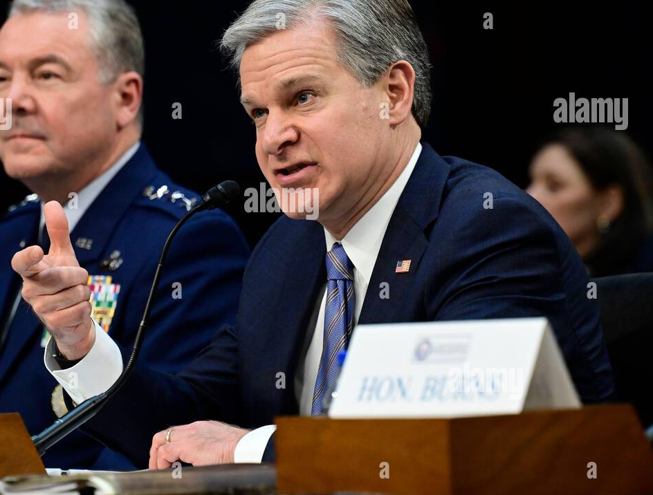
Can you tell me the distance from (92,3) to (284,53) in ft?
3.62

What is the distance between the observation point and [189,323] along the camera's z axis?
108 inches

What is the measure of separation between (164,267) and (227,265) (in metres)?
0.14

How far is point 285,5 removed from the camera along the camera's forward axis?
7.46 ft

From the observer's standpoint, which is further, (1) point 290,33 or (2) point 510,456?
(1) point 290,33

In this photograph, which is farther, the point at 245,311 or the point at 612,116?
the point at 612,116

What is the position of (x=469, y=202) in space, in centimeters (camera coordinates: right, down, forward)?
(23, -7, 211)

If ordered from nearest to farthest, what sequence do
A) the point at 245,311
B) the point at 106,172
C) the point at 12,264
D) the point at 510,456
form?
the point at 510,456 → the point at 12,264 → the point at 245,311 → the point at 106,172

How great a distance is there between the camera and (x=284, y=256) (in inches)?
95.8

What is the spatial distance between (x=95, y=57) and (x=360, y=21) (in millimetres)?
1070

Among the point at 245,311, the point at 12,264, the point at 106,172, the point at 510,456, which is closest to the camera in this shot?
the point at 510,456

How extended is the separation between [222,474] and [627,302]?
991 mm

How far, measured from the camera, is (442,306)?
2.03 metres

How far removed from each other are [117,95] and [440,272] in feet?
4.54

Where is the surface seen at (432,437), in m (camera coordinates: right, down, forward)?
(0.10, 0.19, 1.31)

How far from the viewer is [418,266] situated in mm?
2112

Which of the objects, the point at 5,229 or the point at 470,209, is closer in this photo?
the point at 470,209

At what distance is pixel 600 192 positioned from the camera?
4592 mm

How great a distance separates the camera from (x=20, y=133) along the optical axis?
10.1 feet

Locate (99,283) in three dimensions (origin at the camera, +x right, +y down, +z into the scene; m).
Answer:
(-0.48, 0.08, 2.81)

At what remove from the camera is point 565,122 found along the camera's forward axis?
487 cm

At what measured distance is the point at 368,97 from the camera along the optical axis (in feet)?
7.51

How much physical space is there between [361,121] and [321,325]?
36 cm
